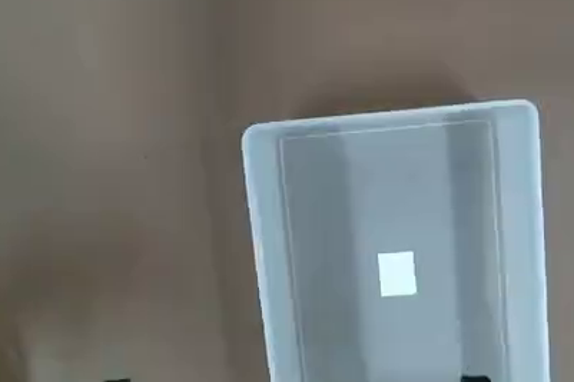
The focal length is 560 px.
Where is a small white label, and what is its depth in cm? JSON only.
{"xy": [395, 266], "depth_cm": 56.4}
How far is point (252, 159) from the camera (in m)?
0.462
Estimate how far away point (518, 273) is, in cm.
51.9
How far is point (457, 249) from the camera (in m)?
0.557
